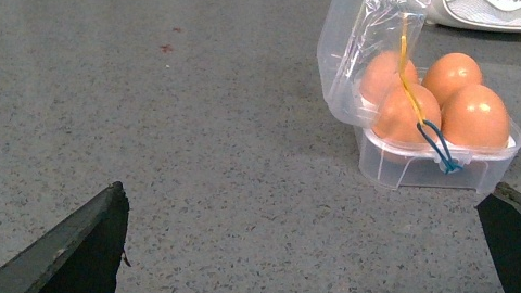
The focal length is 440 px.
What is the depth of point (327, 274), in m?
0.219
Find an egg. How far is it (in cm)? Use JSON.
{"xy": [474, 114], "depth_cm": 25.5}
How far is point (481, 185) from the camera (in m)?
0.273
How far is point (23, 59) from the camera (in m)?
0.405
